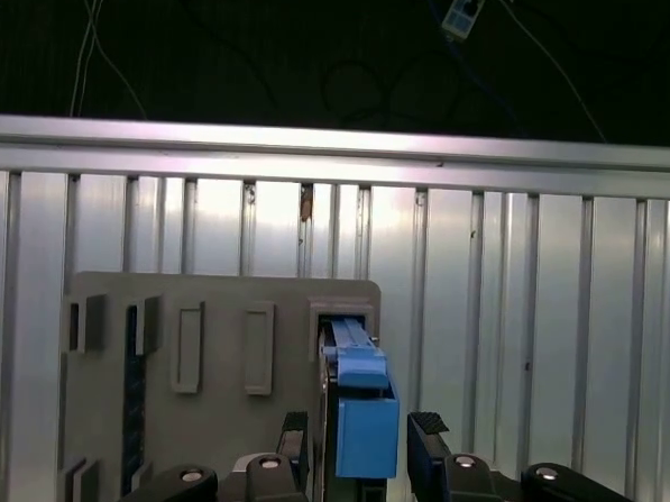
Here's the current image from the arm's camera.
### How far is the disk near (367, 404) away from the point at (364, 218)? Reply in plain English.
I'd say 7.2 inches.

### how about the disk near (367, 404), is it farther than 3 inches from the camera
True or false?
True.

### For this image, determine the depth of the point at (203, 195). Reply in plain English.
Close to 12.1 inches.

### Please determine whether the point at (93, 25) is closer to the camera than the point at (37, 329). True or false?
False.

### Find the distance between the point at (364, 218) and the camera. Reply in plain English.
Estimated at 12.4 inches.

